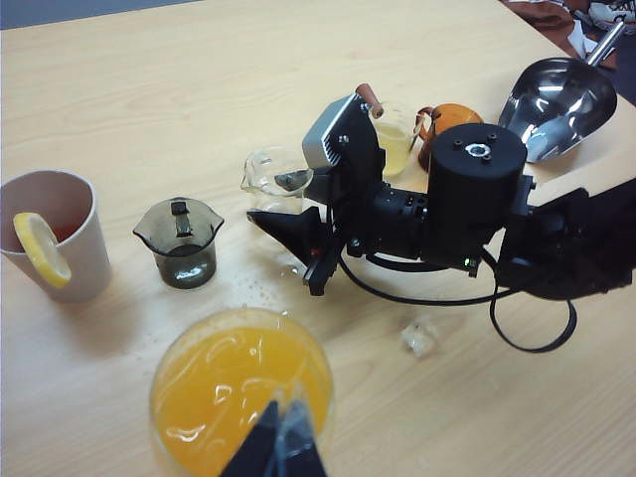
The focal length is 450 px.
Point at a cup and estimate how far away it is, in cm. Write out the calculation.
Location: (61, 196)
Opposite edges: (38, 171), (64, 301)
Apparent size = √((64 − 38)² + (301 − 171)²) = 133 px
Actual size ≈ 10.5 cm
Distance from the camera = focal length × actual size ÷ apparent size = 450 × 10.5 ÷ 133 = 35.5 cm
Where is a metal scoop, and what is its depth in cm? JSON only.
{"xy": [561, 99], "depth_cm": 60.8}
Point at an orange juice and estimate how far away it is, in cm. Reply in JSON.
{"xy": [245, 358], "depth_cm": 19.7}
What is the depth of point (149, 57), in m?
0.58
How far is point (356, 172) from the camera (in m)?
0.33
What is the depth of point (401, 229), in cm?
33.7
